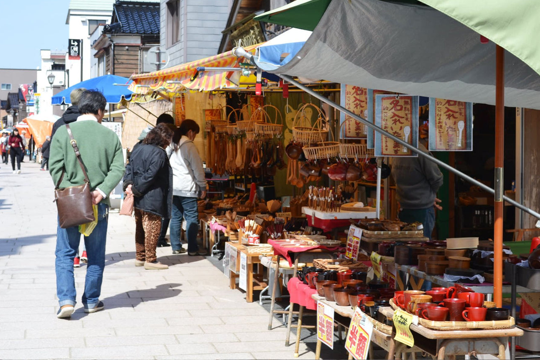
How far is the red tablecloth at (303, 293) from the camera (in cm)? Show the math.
Edges: (290, 278), (315, 309)
Physical span ≈ 33.9 cm
Apparent span = sqrt((315 - 290)^2 + (309 - 278)^2) = 40 px
Focal length ≈ 720 px
Depth = focal length * physical span / apparent span = 720 * 33.9 / 40 = 610.2 cm
